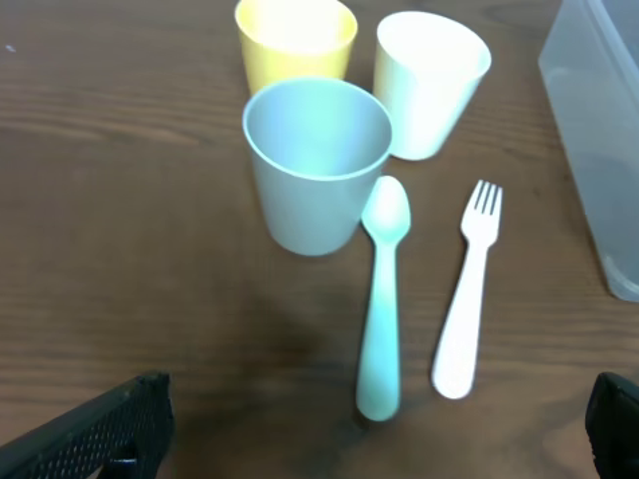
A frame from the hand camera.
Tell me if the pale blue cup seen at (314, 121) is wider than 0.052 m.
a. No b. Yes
b
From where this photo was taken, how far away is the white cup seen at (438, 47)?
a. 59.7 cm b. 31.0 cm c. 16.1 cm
b
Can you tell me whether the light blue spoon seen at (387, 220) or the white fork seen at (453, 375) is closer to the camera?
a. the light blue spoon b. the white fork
b
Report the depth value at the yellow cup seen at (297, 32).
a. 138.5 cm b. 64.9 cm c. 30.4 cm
c
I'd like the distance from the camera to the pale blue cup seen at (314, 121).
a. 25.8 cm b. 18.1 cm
a
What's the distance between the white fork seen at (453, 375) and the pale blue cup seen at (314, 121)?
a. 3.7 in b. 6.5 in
b
